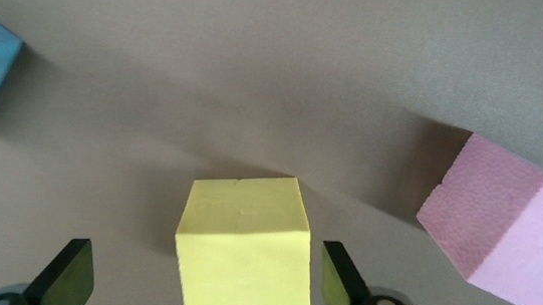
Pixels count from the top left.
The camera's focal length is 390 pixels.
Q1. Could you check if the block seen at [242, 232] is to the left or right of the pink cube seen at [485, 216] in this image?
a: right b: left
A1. b

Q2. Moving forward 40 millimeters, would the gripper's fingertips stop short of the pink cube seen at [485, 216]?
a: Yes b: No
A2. b

